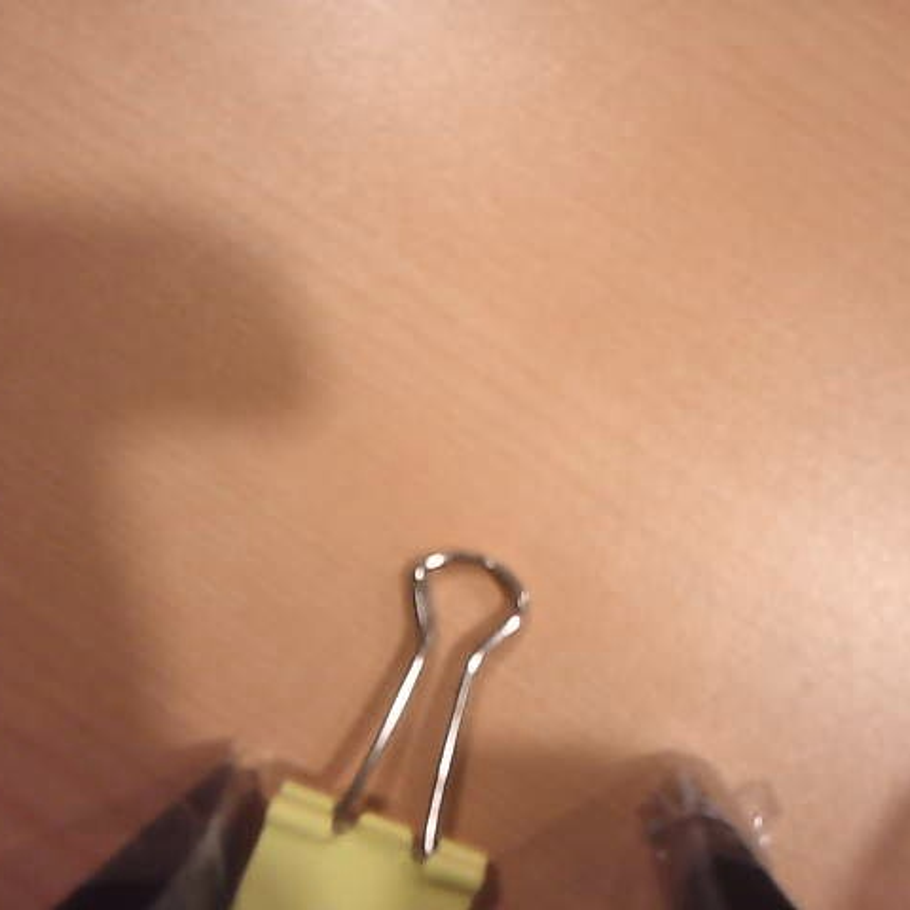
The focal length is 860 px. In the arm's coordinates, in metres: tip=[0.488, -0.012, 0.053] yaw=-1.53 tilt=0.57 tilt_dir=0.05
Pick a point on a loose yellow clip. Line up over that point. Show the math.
Loose yellow clip: pixel (378, 863)
Going straight down, the gripper lands at: (453, 794)
Offset right in the picture ≈ -0.008 m
Offset up in the picture ≈ -0.007 m
Picture right, in the arm's axes = (cos(yaw), sin(yaw)) = (cos(-1.53), sin(-1.53)) = (0.041, -0.999)
Picture up, in the arm's axes = (-sin(yaw), cos(yaw)) = (0.999, 0.041)
Move = offset right × picture right + offset up × picture up = -0.008 × (0.041, -0.999) + (-0.007) × (0.999, 0.041) = (-0.007, 0.008) m
Goal = tip + move = (0.488, -0.012) + (-0.007, 0.008) = (0.481, -0.004) m
Length of the move = √((-0.007)² + 0.008²) = 0.011 m
Lined up before the move (within 0.02 m)? 0.011 < 0.02, so yes
